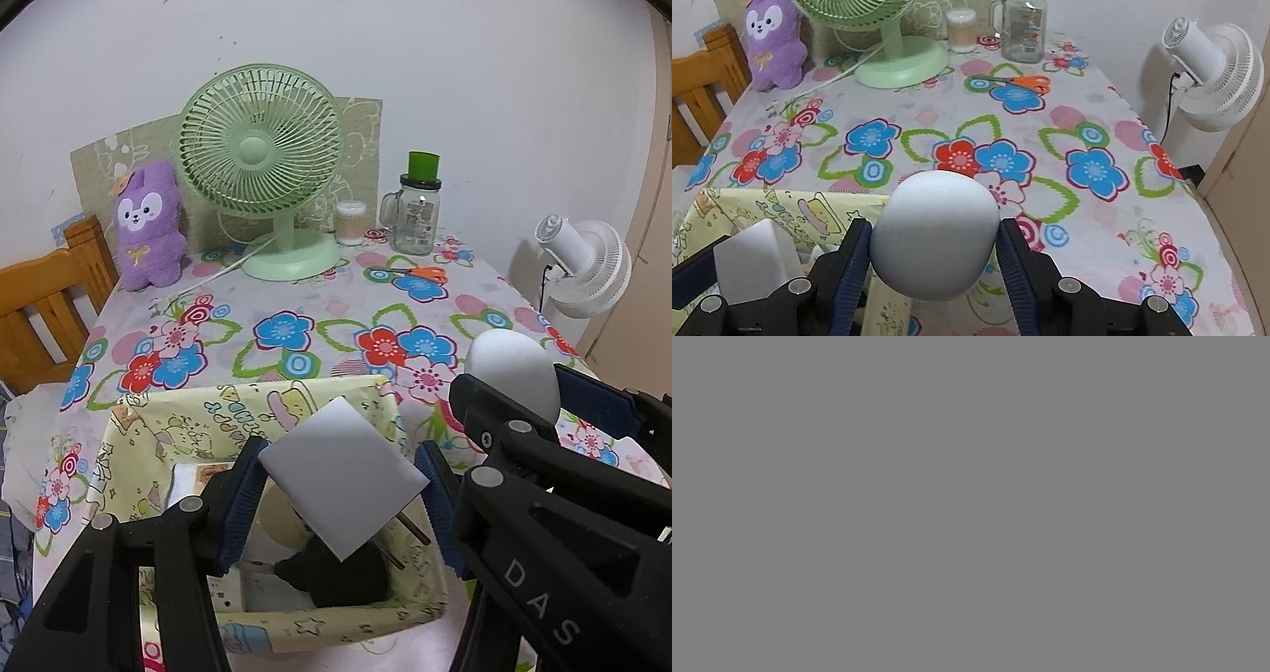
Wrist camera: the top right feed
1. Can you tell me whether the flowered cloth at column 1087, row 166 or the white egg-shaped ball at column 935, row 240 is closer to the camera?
The white egg-shaped ball
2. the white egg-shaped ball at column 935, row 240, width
Approx. 4 centimeters
